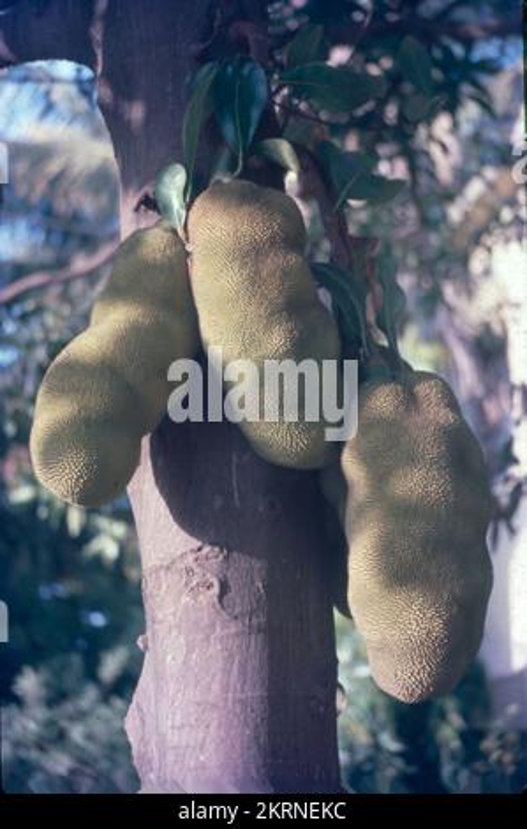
How far would I have to move to get from the green leaf at column 198, row 115 to the large jackfruit at column 416, row 535 in a straight line?
~2.0 ft
From the camera, how far is the green leaf at column 198, row 115?
~8.2 ft
Less than 10 ft from the camera: is that where the large jackfruit at column 416, row 535 is? Answer yes or no.
yes
Can you tell if the surface at column 157, row 489 is more than 10 ft away from the camera? Answer yes or no.
no
How far from the camera would you say the surface at column 408, row 415 is?
~8.0 ft
